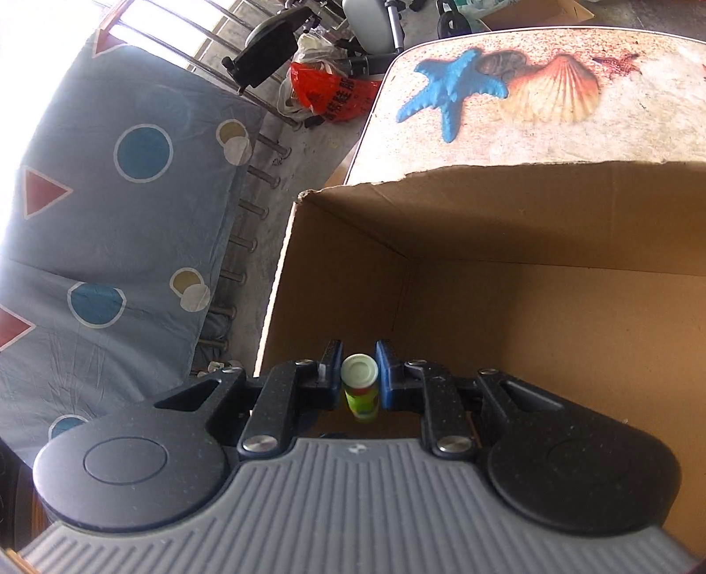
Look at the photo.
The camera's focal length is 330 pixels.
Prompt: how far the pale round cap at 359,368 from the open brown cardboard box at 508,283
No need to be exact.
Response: 13 cm.

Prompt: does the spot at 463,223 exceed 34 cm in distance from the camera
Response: No.

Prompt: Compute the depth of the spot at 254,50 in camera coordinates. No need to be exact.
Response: 69 cm.

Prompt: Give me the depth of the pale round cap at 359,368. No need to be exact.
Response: 12 cm.

